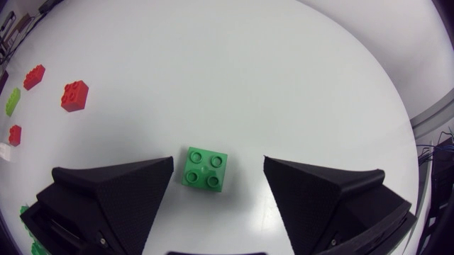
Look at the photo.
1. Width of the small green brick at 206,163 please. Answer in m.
0.031 meters
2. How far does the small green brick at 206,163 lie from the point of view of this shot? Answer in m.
0.121 meters
